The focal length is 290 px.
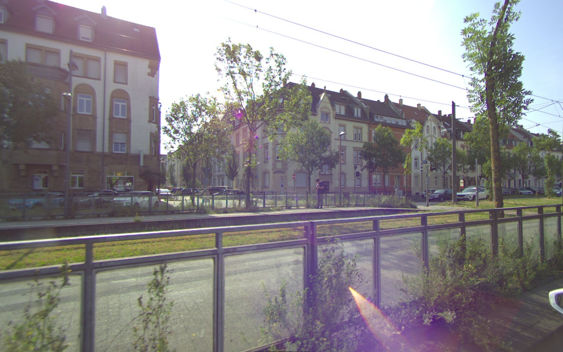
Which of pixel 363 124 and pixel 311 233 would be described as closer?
pixel 311 233

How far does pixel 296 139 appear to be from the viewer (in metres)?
28.8

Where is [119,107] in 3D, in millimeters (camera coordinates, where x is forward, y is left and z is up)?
(29990, 17075, 7021)

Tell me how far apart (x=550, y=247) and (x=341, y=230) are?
568 cm

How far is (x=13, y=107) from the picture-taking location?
20.3 meters

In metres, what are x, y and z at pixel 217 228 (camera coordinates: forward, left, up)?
(10.01, 2.29, -1.68)

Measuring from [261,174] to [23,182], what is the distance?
26.3m

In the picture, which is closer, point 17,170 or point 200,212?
point 200,212

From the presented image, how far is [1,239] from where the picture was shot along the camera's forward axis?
26.2 feet

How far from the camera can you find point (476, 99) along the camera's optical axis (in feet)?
17.1

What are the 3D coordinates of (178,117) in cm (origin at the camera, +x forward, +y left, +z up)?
(2273, 831, 458)

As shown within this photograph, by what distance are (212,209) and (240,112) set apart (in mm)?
5041

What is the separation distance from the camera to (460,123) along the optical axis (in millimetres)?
68834

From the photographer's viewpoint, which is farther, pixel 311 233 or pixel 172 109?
pixel 172 109

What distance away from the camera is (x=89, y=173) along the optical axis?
28.4m

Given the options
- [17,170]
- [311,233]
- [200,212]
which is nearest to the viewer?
[311,233]

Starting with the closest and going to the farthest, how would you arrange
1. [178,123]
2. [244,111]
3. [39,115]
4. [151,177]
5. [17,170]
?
[244,111]
[39,115]
[178,123]
[17,170]
[151,177]

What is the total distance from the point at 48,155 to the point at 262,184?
2459cm

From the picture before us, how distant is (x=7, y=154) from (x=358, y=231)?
3130 cm

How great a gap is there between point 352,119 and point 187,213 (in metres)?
38.3

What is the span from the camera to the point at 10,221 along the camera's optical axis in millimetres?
9602

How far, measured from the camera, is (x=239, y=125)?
4998 centimetres

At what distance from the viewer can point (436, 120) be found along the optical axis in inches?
2419
